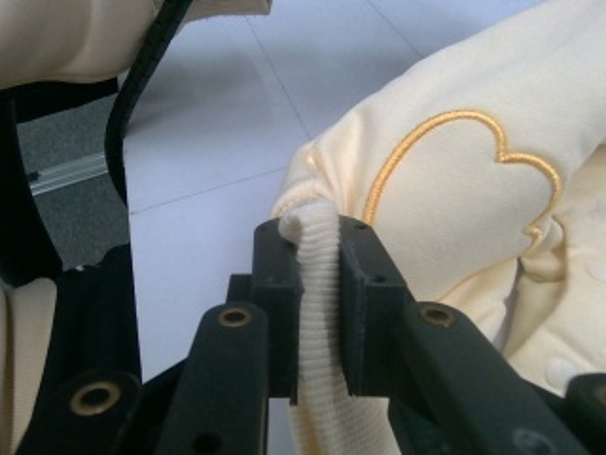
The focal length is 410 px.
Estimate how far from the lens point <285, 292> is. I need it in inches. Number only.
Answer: 3.1
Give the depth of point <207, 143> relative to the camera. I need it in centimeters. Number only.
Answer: 24.4
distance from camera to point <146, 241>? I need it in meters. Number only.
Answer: 0.205
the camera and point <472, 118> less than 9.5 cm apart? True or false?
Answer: false
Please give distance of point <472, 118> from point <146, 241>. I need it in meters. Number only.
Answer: 0.157
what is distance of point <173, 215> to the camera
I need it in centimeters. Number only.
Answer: 21.4
